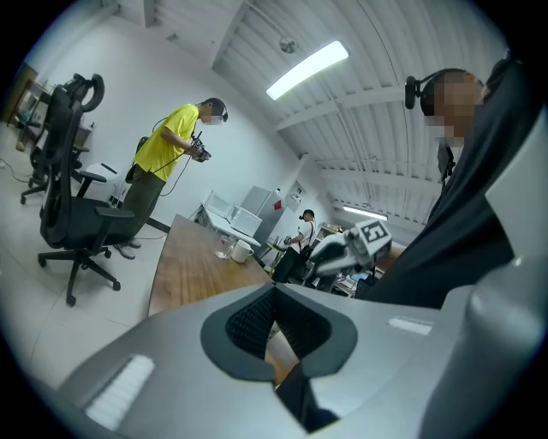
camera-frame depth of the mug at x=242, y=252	0.70 m
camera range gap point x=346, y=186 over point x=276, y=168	0.54 m
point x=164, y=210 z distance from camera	1.68 m
